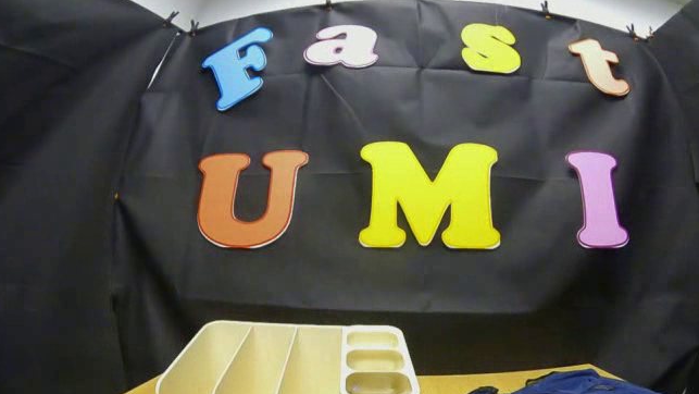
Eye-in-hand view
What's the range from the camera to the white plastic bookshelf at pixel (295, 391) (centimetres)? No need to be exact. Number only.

54

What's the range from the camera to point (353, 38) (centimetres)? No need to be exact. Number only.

109

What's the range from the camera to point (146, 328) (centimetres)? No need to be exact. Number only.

81

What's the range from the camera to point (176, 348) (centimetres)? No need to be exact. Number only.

79

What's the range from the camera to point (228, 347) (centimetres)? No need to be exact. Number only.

55

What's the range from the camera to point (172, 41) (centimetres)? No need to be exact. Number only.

116

